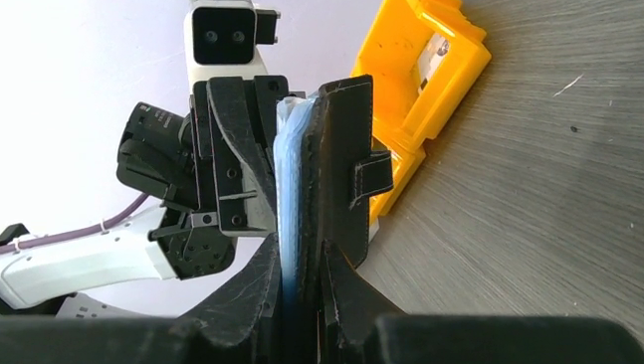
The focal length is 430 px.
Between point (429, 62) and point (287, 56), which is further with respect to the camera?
point (287, 56)

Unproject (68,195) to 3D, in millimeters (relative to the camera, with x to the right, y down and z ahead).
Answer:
(-451, 24, 748)

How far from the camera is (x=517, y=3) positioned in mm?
384

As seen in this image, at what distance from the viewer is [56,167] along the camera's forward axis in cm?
73.3

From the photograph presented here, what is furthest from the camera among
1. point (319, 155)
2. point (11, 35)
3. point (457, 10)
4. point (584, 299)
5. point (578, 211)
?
point (11, 35)

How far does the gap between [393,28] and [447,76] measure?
160 millimetres

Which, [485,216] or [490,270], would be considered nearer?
[490,270]

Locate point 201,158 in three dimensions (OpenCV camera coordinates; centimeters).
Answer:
(-7.8, -1.5, 27.7)

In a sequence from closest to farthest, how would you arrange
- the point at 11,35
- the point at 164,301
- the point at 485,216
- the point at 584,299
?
the point at 584,299, the point at 485,216, the point at 11,35, the point at 164,301

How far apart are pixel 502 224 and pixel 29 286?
0.43 metres

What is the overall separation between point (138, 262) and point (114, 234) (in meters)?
0.04

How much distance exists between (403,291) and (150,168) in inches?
10.72

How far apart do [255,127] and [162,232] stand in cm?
17.3

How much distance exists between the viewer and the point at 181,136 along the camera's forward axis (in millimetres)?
341

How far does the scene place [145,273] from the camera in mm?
397

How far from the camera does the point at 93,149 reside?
73.4 cm

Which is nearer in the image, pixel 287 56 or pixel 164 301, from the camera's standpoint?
pixel 287 56

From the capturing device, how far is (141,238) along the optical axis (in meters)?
0.38

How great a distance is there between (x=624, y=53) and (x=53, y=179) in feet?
2.66

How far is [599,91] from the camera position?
0.886 ft

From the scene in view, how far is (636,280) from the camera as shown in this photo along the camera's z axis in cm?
21.5

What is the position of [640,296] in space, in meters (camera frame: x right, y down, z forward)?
(0.156, 0.056, 0.210)

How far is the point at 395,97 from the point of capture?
498 millimetres
